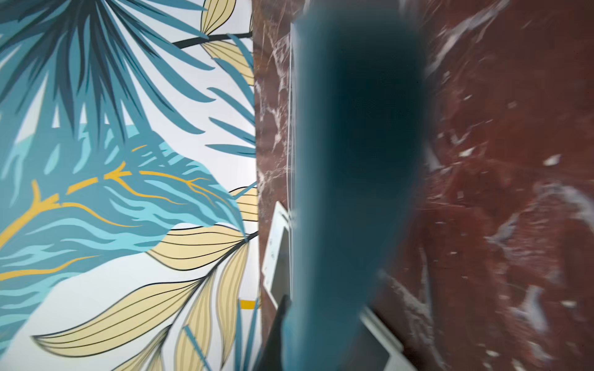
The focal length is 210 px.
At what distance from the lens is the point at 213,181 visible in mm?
442

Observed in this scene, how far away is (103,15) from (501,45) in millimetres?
539

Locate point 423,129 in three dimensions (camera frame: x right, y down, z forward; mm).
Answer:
(107, -44, 176)

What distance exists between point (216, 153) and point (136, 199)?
161 mm

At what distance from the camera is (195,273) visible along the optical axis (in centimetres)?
42.1

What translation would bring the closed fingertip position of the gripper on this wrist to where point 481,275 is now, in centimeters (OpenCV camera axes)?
(13.1, 1.0, 5.2)

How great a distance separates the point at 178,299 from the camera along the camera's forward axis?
1.326ft

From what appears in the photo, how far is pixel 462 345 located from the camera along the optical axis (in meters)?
0.158

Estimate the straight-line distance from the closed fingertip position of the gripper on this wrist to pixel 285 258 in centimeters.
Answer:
25.7

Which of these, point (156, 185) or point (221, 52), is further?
point (221, 52)

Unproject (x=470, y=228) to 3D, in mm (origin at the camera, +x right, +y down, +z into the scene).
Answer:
(127, 30, 152)

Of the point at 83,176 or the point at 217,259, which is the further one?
the point at 217,259

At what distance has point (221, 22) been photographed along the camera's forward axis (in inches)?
17.92

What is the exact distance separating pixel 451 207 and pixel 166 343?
50.6 centimetres

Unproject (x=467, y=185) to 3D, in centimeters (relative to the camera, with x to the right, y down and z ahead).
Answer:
(12.5, 0.1, 15.3)

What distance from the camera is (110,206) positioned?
1.157 feet

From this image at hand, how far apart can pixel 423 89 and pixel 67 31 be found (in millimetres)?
514

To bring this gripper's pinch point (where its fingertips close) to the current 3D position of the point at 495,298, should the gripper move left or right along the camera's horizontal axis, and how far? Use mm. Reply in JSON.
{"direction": "right", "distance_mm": 135}

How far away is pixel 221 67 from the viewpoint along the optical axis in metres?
0.455

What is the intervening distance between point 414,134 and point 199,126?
398 millimetres

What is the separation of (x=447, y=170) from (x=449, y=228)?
0.137 ft

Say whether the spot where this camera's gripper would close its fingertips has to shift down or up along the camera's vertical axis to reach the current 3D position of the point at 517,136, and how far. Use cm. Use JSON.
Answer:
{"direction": "up", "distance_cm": 7.9}

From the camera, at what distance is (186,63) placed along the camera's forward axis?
0.418m

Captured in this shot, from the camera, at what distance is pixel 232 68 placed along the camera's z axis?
467mm

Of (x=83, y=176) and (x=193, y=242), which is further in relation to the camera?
(x=193, y=242)

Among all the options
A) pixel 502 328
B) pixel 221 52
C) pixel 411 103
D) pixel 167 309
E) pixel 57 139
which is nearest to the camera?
pixel 502 328

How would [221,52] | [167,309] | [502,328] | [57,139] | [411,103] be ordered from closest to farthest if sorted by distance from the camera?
1. [502,328]
2. [411,103]
3. [57,139]
4. [167,309]
5. [221,52]
